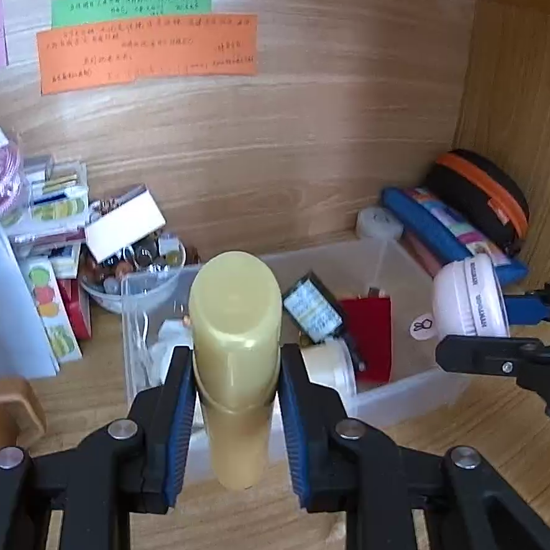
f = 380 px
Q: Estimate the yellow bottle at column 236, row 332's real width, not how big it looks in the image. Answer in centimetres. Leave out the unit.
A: 2.4
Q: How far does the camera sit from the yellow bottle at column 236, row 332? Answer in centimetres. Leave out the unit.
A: 9.8
